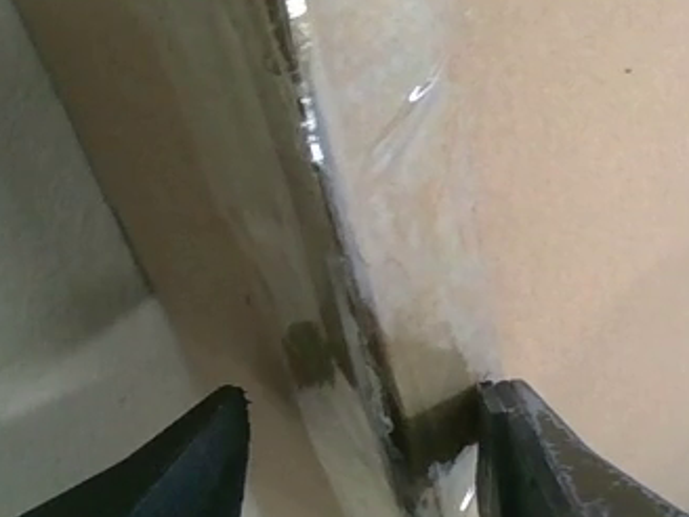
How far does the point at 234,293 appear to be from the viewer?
142 millimetres

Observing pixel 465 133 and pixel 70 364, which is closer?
pixel 465 133

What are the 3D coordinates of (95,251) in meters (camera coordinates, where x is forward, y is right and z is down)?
(0.158, -0.042, -0.001)

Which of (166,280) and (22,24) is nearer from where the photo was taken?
(22,24)

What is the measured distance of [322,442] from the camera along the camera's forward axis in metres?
0.151

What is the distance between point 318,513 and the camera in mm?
175

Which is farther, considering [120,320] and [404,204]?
[120,320]

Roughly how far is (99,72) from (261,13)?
42 millimetres

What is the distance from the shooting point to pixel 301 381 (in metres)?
0.142

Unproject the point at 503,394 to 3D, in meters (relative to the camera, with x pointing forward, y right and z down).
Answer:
(0.133, 0.024, 0.020)

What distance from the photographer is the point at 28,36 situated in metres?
0.138

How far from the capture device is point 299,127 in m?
0.102

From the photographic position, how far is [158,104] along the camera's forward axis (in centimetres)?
12.1

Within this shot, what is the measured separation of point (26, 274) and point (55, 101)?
2.8cm

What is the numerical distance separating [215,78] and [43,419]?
81mm

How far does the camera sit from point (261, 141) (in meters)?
0.109

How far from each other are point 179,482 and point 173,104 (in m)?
0.048

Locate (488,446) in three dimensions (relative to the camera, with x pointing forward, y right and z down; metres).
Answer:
(0.133, 0.022, 0.028)

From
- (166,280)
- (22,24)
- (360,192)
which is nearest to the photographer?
(360,192)

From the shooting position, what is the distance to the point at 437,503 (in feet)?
0.465

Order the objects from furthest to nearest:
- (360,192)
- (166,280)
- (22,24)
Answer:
1. (166,280)
2. (22,24)
3. (360,192)

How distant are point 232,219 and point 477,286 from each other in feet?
0.123
